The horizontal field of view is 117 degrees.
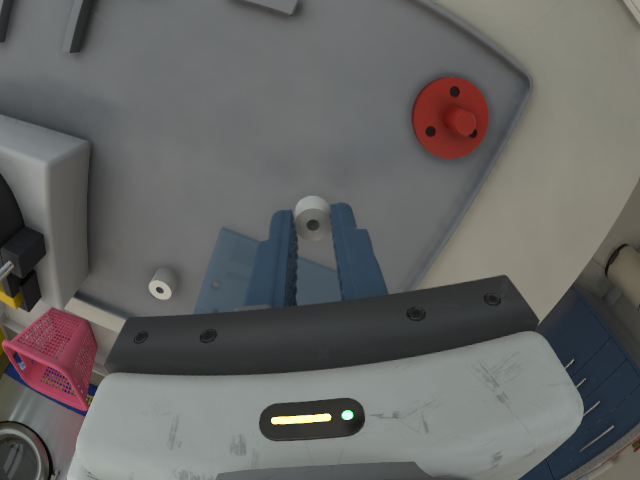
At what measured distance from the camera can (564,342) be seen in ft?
3.975

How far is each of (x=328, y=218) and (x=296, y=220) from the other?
0.016 meters

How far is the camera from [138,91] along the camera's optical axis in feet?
0.514

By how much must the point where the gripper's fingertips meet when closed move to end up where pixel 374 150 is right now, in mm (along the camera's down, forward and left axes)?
(-46, 23, -37)

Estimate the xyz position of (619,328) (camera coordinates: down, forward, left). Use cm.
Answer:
(47.3, 108.7, -160.2)

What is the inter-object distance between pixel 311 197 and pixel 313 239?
0.023 metres

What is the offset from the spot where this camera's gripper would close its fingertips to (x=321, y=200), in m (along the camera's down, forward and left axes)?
(-0.012, 0.003, -0.004)

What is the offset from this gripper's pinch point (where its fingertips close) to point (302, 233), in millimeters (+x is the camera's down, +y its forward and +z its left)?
(5, -1, 6)

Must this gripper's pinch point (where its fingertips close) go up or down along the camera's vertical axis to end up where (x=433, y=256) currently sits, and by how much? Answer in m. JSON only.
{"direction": "down", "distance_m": 0.021}

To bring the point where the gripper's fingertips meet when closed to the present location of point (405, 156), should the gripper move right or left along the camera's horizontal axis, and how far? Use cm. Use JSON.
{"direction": "right", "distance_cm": 5.8}

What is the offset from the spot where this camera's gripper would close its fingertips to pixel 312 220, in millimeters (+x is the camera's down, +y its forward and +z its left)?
(-2, 8, 1)

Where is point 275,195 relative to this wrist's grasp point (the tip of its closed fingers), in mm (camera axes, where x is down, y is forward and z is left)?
(-20, 35, 25)

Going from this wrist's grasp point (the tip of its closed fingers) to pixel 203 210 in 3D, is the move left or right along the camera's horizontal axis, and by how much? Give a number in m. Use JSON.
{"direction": "left", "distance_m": 0.075}

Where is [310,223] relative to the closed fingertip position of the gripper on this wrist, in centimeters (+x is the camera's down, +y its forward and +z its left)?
(0.0, 0.5, 0.2)

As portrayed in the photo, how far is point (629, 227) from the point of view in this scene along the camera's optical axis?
118.1cm

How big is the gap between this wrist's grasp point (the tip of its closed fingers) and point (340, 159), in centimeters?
5.0

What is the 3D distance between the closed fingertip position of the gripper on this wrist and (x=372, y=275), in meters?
0.066

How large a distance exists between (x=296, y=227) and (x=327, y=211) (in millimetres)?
18

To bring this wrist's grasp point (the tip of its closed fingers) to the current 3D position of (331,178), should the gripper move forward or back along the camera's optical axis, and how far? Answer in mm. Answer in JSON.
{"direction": "forward", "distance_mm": 31}

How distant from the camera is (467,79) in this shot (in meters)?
0.163
